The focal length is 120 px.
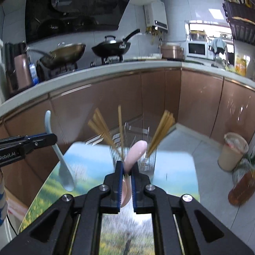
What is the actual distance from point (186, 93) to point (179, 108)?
0.200 metres

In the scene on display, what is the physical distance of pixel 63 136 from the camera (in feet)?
1.838

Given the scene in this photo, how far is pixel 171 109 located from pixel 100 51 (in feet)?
2.865

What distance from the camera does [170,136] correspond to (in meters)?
1.315

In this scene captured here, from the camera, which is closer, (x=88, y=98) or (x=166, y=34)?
(x=88, y=98)

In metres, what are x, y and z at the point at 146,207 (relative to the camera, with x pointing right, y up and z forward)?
(0.012, -0.050, 0.062)

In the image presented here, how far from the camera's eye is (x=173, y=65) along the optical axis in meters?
0.911

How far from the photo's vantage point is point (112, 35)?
3.268 ft

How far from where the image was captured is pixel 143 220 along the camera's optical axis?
0.271m

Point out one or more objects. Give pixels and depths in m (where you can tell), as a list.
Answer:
- beige bin (232,151)
- table (89,173): 0.440 m
- oil bottle (244,184)
- pink ceramic spoon (135,151)
- clear holder (148,160)

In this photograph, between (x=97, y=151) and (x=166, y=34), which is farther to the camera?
(x=166, y=34)

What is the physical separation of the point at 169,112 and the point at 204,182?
0.753m

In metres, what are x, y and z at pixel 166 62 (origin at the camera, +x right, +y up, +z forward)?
(0.318, 0.534, 0.846)

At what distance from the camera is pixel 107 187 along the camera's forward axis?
0.249 feet

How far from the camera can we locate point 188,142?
3.929ft

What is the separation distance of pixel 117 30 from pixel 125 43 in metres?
0.541

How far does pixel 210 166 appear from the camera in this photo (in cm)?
88.3

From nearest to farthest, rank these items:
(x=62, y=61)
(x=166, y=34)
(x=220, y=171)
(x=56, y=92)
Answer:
(x=56, y=92)
(x=62, y=61)
(x=220, y=171)
(x=166, y=34)
